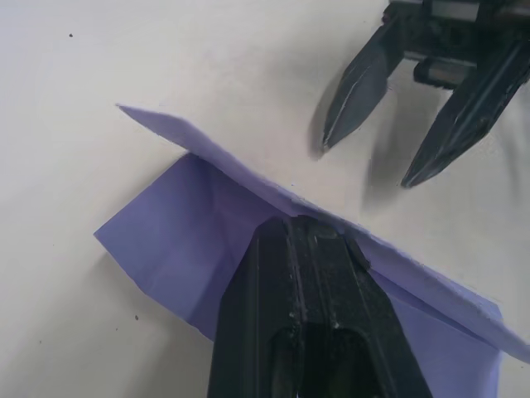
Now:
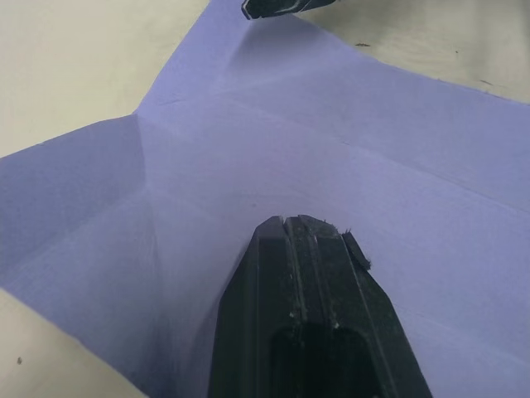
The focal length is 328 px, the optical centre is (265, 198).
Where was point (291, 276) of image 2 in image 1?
on the gripper
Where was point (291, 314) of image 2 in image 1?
on the gripper
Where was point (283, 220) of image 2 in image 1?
on the gripper
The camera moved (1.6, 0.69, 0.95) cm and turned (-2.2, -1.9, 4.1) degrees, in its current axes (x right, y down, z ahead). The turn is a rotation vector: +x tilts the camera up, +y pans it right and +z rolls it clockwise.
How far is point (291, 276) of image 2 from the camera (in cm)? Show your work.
Same point in image 1: it moves with the camera, so can't triangulate
Depth by eye ≈ 6.3 cm
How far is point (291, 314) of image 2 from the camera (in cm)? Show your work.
Same point in image 1: it moves with the camera, so can't triangulate
Depth by eye ≈ 5.7 cm
